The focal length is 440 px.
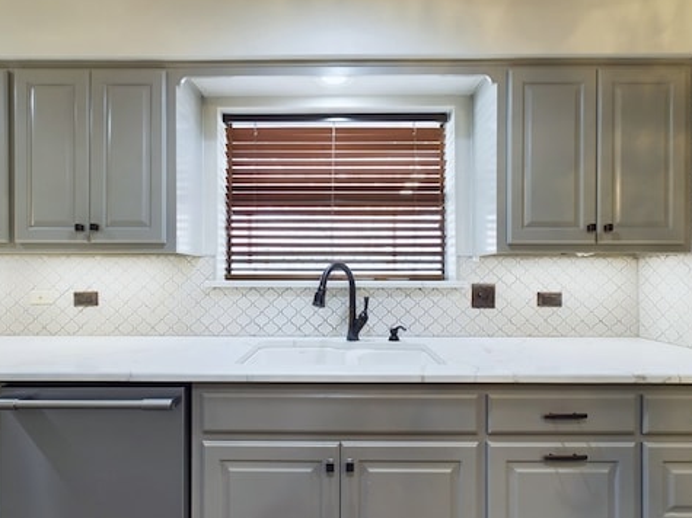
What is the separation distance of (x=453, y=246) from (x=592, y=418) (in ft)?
3.34

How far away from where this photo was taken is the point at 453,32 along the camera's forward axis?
5.96ft

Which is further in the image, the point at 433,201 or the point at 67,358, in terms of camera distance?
the point at 433,201

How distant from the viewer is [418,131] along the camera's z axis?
232cm

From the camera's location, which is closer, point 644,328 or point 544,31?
point 544,31

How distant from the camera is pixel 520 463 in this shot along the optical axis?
1425 millimetres

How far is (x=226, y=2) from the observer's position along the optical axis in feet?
5.96

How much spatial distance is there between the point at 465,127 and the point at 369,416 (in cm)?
149

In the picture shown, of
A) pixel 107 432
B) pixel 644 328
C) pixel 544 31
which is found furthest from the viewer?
pixel 644 328

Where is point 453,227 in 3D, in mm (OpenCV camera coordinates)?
(538, -154, 2229)

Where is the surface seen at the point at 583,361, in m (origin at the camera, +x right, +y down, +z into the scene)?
(0.86, 0.37, 1.61)

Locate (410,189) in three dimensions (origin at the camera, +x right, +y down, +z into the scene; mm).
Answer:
(331, -357, 2318)

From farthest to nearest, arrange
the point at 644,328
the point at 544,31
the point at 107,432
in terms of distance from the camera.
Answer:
1. the point at 644,328
2. the point at 544,31
3. the point at 107,432

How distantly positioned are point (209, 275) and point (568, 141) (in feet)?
5.66

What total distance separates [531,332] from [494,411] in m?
0.86

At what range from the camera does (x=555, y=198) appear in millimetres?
1824

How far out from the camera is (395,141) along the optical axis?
232 centimetres

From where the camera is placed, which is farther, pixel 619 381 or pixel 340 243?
pixel 340 243

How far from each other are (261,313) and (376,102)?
1185 millimetres

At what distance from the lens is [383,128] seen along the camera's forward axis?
91.4 inches

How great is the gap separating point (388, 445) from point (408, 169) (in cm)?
141

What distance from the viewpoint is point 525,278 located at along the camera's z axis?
2.19 meters

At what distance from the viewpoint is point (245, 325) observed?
2165 mm
